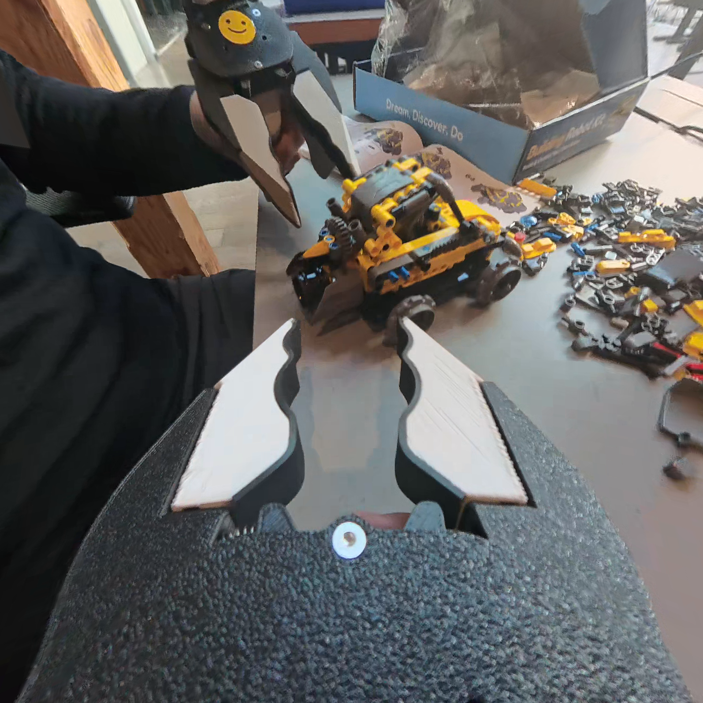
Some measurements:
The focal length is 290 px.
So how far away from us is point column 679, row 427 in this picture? About 17.5 cm.
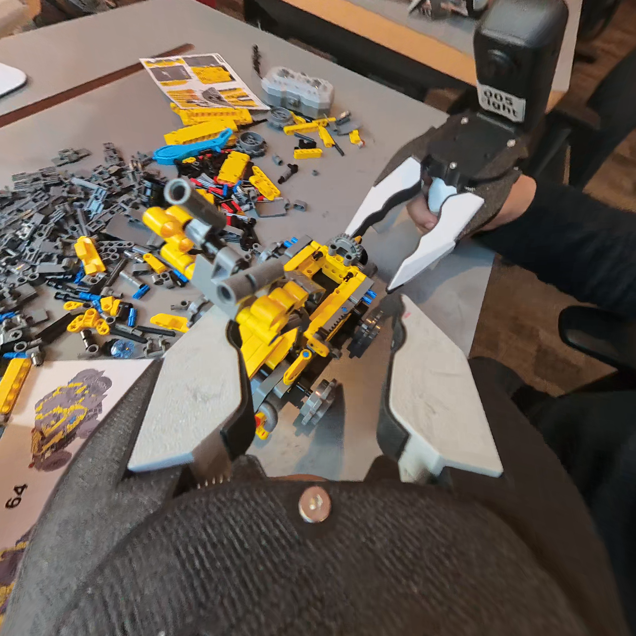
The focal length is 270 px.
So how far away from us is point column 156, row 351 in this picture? About 21.8 cm.
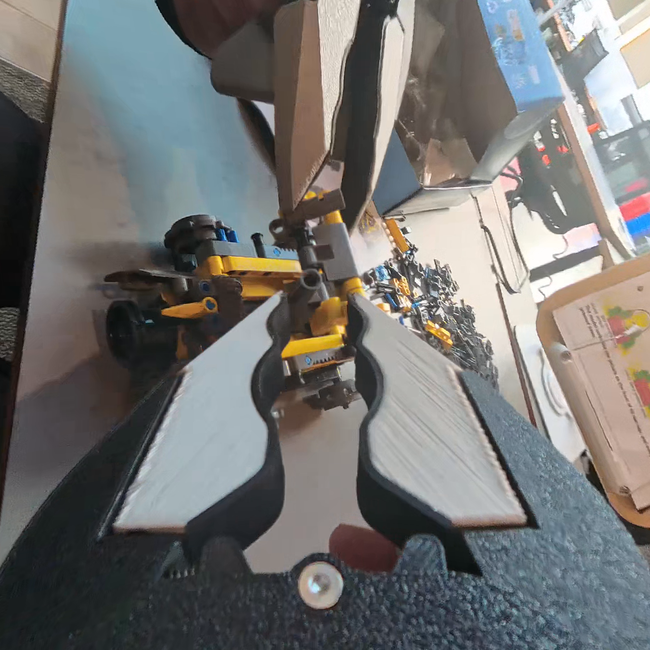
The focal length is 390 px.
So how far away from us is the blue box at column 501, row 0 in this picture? About 32.6 cm.
